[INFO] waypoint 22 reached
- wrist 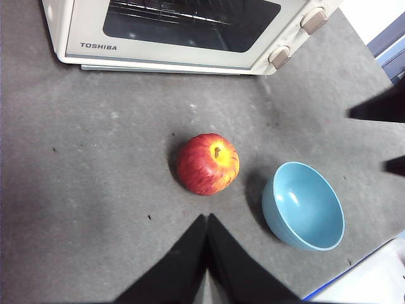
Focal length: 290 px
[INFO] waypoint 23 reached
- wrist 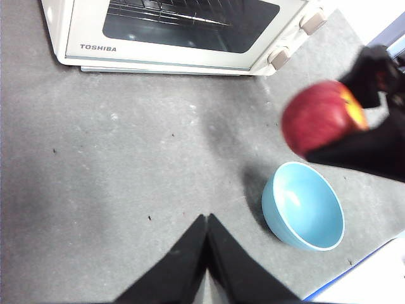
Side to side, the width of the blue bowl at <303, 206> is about 11.3 cm.
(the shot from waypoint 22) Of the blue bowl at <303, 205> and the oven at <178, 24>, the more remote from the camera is the blue bowl.
